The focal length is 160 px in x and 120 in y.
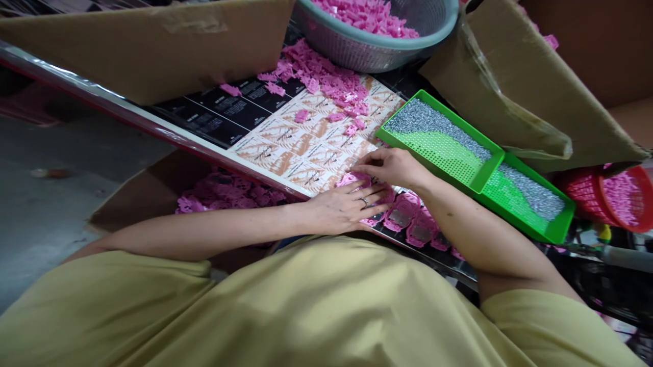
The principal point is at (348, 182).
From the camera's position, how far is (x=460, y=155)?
1.106 ft

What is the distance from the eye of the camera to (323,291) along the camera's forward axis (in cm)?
15.5

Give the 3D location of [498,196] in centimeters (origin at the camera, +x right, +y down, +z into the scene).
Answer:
(32.4, 4.1, 34.9)

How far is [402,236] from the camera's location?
0.285 meters

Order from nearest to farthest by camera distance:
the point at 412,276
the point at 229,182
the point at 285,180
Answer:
the point at 412,276, the point at 285,180, the point at 229,182

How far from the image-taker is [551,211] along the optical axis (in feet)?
1.248

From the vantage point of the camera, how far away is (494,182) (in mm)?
356

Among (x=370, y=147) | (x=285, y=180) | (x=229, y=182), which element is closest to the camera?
(x=285, y=180)

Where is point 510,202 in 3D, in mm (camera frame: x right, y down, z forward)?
(358, 58, 358)

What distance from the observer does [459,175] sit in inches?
12.92

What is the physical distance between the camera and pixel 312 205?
216 millimetres

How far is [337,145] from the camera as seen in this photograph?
0.280 m

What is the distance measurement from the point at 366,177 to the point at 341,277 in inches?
7.24

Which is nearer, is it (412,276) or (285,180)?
(412,276)

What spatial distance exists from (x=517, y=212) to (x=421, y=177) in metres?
0.338

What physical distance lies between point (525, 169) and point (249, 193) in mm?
812

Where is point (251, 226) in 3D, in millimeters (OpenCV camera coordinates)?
(-112, 67, 189)

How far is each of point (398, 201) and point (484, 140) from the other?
253 millimetres

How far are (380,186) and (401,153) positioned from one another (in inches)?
3.19

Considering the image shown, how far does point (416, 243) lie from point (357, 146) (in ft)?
0.821

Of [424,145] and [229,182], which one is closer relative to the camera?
[424,145]

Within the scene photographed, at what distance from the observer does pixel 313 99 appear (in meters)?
0.283

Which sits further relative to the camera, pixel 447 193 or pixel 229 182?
pixel 229 182
